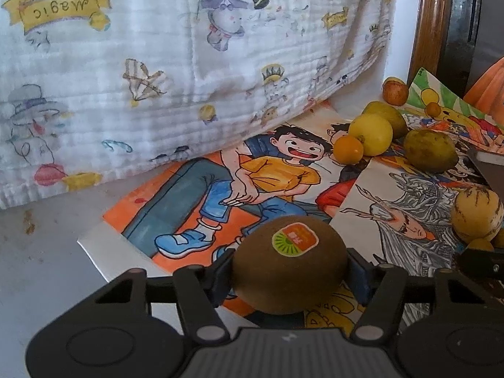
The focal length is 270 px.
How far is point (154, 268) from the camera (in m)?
0.155
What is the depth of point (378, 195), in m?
0.248
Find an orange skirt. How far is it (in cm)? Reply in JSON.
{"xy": [501, 81], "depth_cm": 66.5}
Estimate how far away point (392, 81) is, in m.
0.587
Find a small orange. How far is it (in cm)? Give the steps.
Pixel: (347, 150)
Edge pixels: (333, 149), (363, 149)
Span in the image = 363 - 333 = 30 px
Actual span ≈ 3.5 cm
Depth = focal length * actual span / span in the image = 270 * 3.5 / 30 = 31.5 cm
